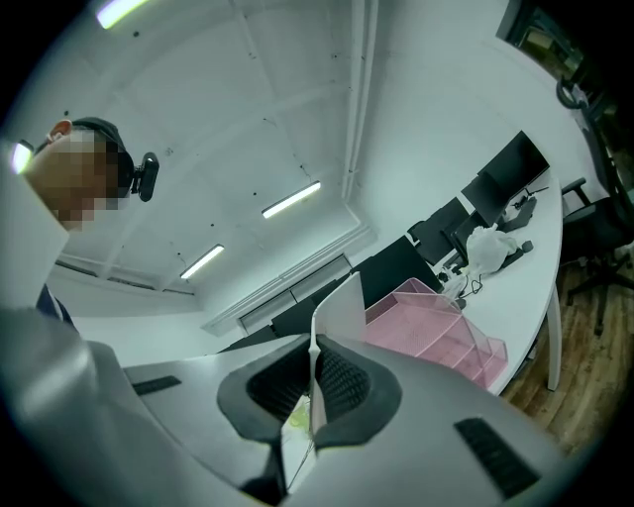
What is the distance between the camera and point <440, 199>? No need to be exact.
approx. 1.62 m
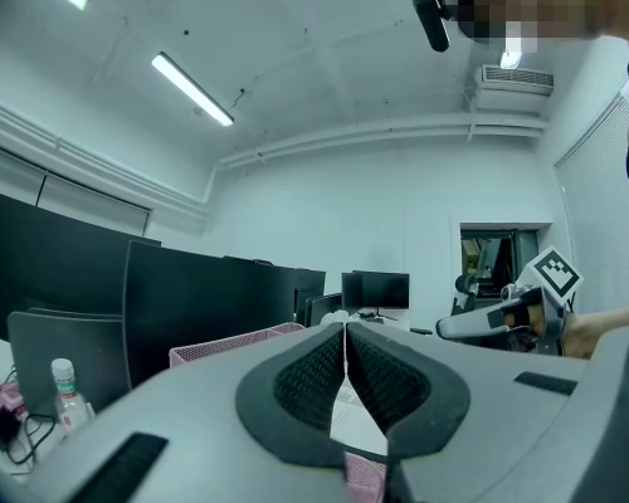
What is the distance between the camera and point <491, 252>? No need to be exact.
approx. 1.76 m
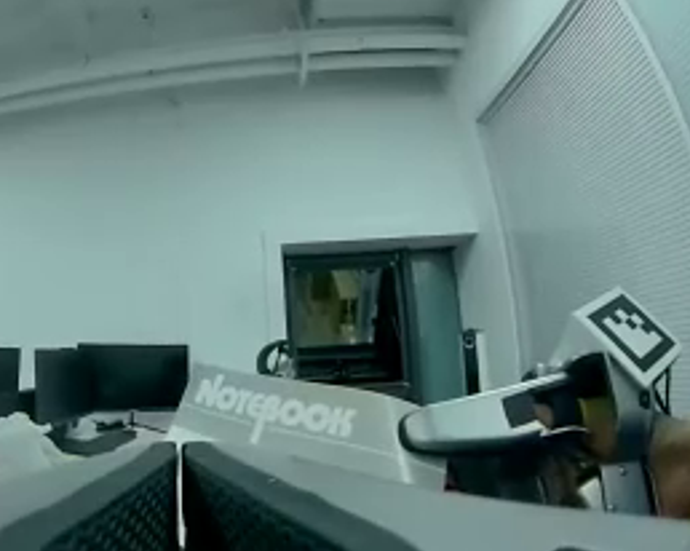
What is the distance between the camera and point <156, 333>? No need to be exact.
approx. 2.05 m
